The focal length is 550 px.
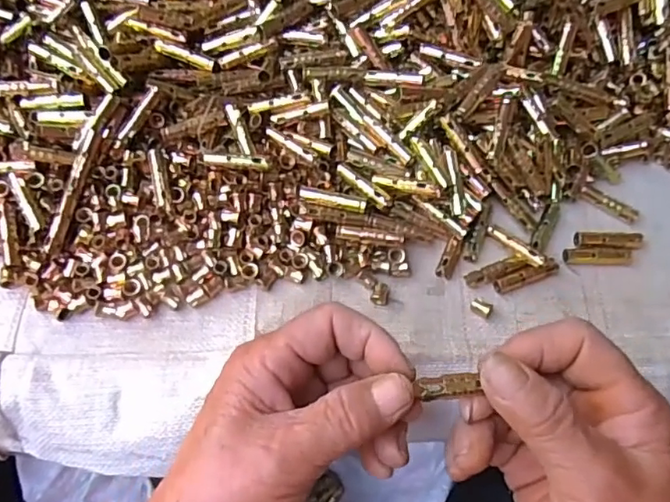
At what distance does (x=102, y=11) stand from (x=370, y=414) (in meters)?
0.324

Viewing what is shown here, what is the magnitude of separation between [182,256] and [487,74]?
20.9 cm

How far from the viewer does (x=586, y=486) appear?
0.198m

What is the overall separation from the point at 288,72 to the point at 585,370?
24.5 cm

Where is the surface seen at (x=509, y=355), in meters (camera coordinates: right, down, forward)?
(0.070, 0.042, 0.222)

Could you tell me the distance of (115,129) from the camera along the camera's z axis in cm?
33.6

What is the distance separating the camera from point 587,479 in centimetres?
19.8

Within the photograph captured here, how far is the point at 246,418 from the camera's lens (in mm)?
214

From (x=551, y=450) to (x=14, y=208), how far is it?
0.996ft

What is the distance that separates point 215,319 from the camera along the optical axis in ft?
1.035

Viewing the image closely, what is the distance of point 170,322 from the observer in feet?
1.026

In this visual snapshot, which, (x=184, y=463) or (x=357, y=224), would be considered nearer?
(x=184, y=463)

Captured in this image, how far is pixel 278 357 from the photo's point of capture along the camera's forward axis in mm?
225

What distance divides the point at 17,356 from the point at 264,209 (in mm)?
154

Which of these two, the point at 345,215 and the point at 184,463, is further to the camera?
the point at 345,215

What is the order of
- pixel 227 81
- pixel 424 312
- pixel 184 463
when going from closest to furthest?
pixel 184 463
pixel 424 312
pixel 227 81

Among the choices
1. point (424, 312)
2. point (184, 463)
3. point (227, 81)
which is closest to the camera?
point (184, 463)

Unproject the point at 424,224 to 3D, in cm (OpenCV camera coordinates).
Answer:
(5.4, -1.6, 32.9)

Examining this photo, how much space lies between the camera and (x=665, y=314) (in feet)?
1.053

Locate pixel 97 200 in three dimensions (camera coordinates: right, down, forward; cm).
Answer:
(-13.9, -2.9, 32.2)

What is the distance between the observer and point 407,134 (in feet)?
1.078

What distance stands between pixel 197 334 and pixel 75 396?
0.225 feet

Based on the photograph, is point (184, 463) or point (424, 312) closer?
point (184, 463)
